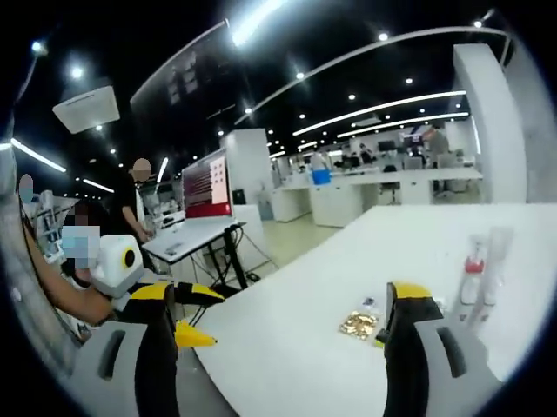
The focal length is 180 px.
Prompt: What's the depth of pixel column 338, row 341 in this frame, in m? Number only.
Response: 0.252

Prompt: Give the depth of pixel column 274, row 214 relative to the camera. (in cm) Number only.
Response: 418.4

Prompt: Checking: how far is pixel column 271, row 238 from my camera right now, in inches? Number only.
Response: 128.7

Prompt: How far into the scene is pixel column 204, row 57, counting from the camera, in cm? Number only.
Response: 41.2

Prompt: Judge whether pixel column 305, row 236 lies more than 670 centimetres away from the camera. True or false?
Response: false

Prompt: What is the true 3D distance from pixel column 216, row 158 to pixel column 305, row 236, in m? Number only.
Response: 2.636

